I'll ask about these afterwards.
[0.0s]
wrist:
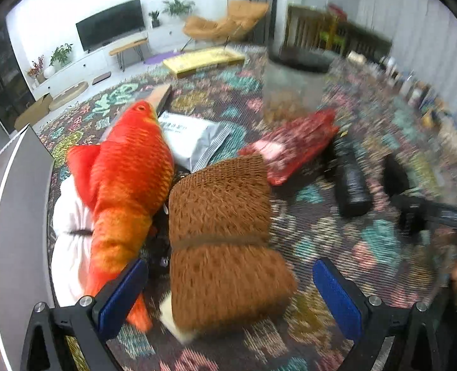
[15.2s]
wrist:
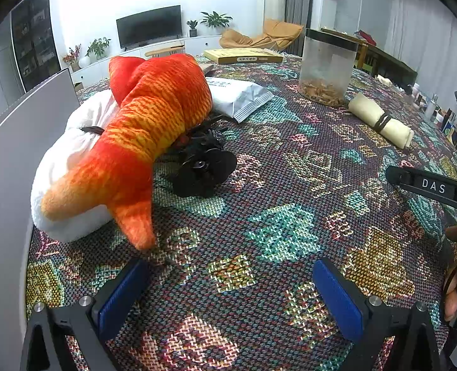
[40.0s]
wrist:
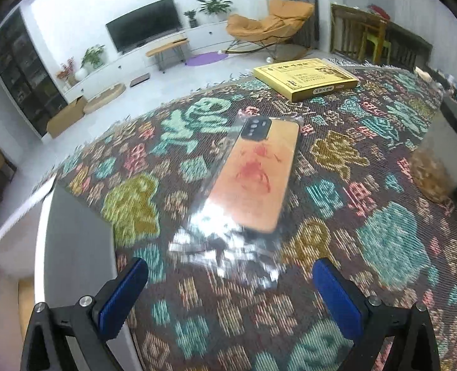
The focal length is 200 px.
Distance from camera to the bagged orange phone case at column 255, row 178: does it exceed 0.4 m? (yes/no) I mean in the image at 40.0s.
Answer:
no
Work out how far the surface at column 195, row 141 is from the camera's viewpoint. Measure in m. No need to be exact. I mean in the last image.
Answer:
about 0.26 m
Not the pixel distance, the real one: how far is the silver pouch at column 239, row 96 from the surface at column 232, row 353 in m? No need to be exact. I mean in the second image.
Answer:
about 0.23 m
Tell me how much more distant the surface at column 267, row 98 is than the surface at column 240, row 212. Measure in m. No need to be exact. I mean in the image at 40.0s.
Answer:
about 0.12 m
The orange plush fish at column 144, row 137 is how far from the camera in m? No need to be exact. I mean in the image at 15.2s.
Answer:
about 0.10 m
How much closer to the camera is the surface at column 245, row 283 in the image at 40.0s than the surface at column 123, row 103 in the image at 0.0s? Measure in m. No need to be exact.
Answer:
0.20 m
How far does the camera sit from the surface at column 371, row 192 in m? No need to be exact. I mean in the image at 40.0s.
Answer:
about 0.17 m
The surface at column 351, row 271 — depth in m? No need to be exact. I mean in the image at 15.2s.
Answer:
about 0.10 m
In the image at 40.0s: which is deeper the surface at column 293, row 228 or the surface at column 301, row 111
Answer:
the surface at column 301, row 111
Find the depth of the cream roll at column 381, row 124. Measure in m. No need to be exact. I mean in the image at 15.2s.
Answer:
about 0.20 m
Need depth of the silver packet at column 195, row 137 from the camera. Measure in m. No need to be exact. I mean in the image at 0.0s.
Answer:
about 0.23 m
